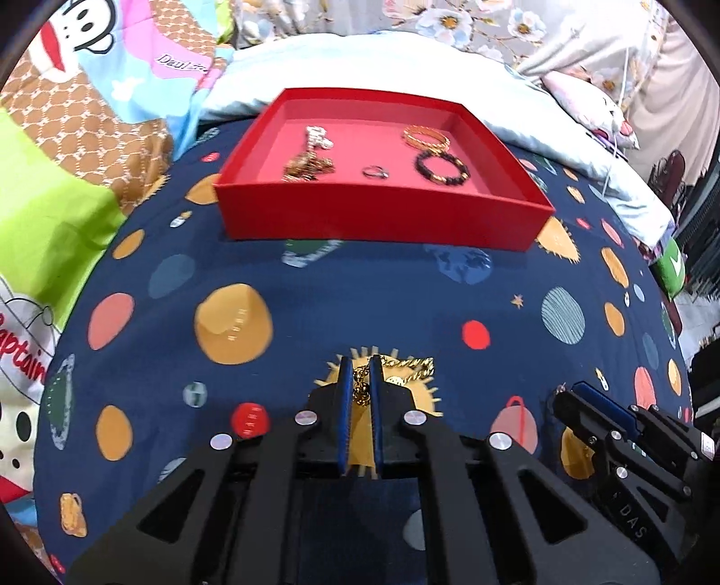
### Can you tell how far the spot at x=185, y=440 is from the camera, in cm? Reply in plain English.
The spot at x=185, y=440 lies at roughly 11 cm from the camera.

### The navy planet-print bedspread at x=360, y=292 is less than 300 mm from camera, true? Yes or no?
yes

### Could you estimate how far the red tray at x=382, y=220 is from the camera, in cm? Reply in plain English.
The distance from the camera to the red tray at x=382, y=220 is 17 cm.

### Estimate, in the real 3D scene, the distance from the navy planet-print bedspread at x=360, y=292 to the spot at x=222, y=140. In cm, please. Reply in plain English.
The distance from the navy planet-print bedspread at x=360, y=292 to the spot at x=222, y=140 is 28 cm.

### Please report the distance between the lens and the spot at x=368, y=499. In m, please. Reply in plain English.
The camera sees the spot at x=368, y=499 at a depth of 0.10 m.

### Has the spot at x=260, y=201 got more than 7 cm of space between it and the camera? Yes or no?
yes

